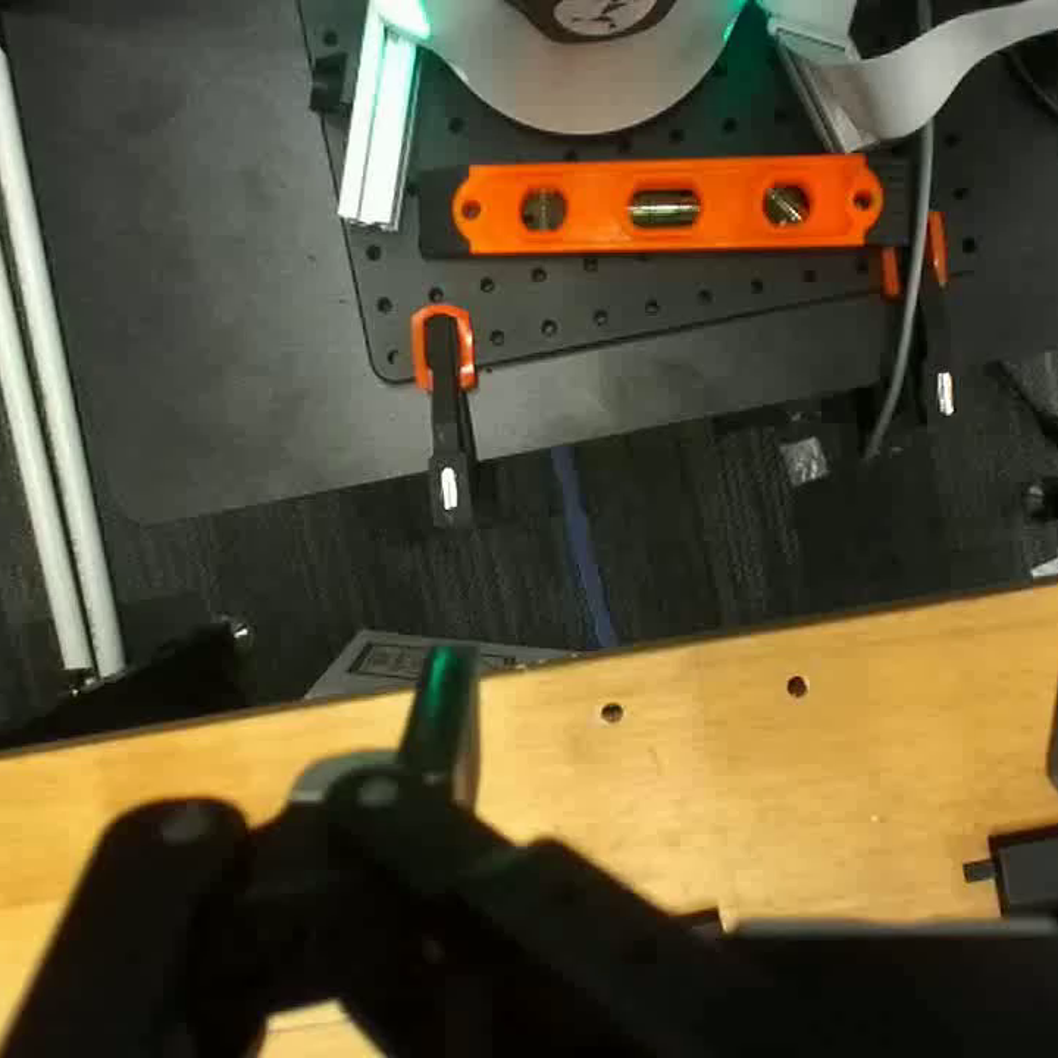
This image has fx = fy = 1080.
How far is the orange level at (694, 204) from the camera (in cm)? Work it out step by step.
Real size ≈ 20.4 cm
Edge pixels: (452, 210), (884, 201)
Size in the image = sqrt((884 - 452)^2 + (210 - 201)^2) = 432 px
Distance from the camera = focal length * real size / size in the image = 1080 * 20.4 / 432 = 51.0 cm
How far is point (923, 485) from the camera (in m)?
1.51
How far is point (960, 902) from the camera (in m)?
0.47
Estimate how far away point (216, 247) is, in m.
0.54
